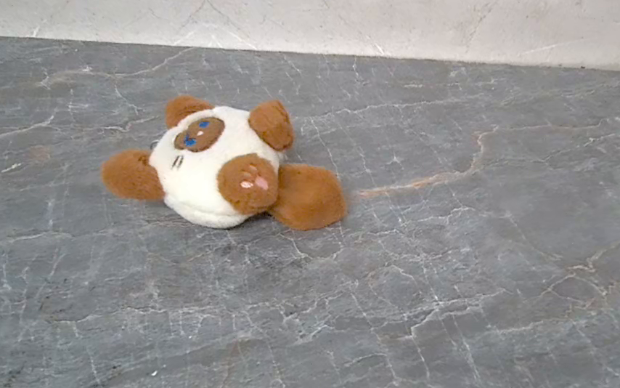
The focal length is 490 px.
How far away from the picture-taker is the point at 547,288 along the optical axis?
0.219 meters

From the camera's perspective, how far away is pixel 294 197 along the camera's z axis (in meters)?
0.258

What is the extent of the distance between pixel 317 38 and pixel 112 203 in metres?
0.220

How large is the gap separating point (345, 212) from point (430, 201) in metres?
0.048

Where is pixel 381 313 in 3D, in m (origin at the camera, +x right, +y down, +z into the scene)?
(0.033, 0.051, 0.218)

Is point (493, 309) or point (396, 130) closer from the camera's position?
point (493, 309)

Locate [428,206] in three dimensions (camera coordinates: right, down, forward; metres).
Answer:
(0.067, 0.007, 0.270)

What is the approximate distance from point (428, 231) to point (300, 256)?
0.068 meters

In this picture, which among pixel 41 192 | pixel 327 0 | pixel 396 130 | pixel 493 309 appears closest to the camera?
pixel 493 309

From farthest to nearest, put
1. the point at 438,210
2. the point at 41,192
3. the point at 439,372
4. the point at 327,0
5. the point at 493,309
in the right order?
1. the point at 327,0
2. the point at 41,192
3. the point at 438,210
4. the point at 493,309
5. the point at 439,372

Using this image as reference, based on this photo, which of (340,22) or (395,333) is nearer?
(395,333)

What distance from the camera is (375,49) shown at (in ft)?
1.405

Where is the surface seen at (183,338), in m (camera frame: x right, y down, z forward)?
(-0.051, 0.058, 0.219)

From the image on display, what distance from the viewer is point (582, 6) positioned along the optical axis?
386 millimetres

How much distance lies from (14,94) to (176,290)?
21.7 centimetres

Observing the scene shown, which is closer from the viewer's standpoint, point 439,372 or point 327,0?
point 439,372

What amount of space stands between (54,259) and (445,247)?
0.609 feet

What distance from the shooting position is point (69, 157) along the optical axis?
1.064 feet

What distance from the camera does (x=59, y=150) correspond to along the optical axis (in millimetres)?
330

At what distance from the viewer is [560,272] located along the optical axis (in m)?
0.225

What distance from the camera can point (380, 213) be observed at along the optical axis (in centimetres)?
26.8

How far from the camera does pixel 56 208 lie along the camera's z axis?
28.9cm
